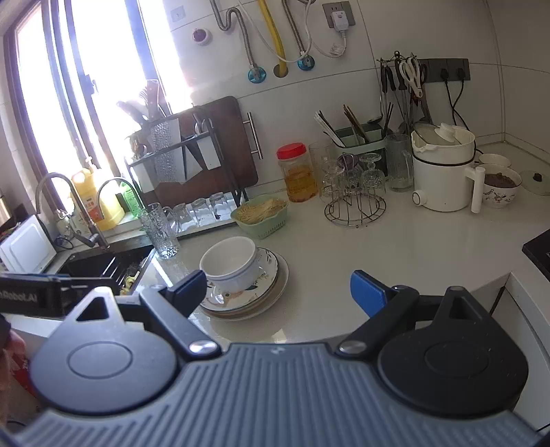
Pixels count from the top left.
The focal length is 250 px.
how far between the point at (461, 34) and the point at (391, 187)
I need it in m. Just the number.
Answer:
0.698
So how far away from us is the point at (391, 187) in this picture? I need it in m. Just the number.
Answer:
0.689
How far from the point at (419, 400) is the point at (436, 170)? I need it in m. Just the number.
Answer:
0.584
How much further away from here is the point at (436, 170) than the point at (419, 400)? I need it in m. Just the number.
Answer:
0.460
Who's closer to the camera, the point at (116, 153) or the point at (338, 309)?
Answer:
point at (338, 309)
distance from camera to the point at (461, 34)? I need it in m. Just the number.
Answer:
0.581
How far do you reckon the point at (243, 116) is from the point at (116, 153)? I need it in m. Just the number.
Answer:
0.624
